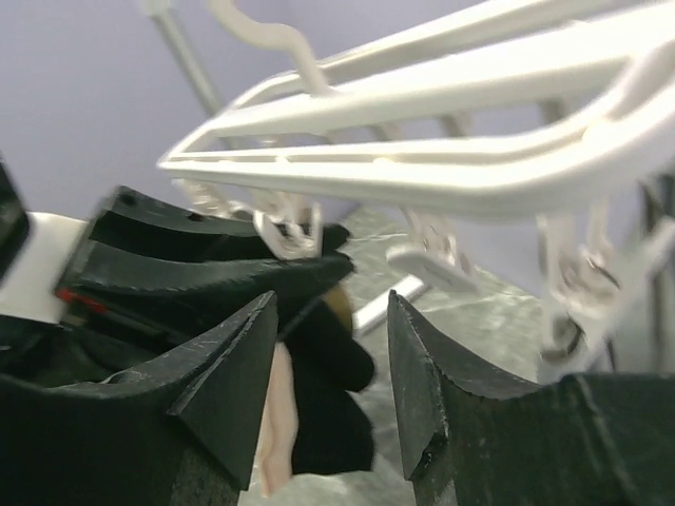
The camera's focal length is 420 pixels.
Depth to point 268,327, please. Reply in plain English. Point 268,327 sits 13.3 centimetres from the camera.
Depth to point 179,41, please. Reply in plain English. Point 179,41 is at a depth of 36.2 centimetres.
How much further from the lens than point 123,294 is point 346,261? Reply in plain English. The depth of point 346,261 exceeds that of point 123,294 by 3.0 centimetres.
